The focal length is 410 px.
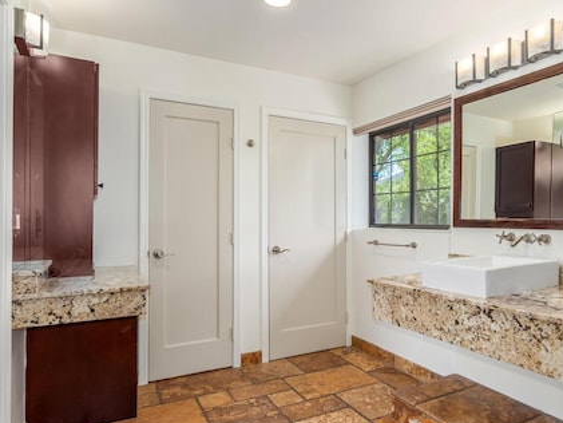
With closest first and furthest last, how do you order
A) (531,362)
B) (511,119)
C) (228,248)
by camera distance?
(531,362), (511,119), (228,248)

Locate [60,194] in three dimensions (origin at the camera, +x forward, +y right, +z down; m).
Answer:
(2.53, -1.29, -0.10)

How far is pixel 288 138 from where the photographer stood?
3.57 metres

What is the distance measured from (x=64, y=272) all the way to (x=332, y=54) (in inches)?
92.7

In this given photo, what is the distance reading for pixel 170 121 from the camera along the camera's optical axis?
317 centimetres

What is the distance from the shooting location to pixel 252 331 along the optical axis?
3416mm

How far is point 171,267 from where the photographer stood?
3170 millimetres

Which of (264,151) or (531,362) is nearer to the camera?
(531,362)

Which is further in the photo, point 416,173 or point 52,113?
point 416,173

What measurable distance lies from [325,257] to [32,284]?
228cm

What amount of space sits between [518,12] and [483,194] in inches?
41.8

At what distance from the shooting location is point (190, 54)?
3210 mm

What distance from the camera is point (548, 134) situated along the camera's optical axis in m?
2.04

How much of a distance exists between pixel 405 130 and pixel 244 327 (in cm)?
211

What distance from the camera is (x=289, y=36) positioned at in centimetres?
281

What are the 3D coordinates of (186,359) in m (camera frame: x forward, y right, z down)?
(3.19, -0.71, 1.13)

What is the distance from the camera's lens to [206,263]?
3.28m

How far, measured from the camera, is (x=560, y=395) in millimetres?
1937

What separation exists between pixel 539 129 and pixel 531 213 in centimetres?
46

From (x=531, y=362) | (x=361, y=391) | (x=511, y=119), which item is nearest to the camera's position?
(x=531, y=362)

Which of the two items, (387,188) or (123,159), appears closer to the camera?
(123,159)

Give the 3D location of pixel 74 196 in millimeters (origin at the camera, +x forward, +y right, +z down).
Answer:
(2568, -1228, -93)

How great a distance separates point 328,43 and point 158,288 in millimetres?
2177
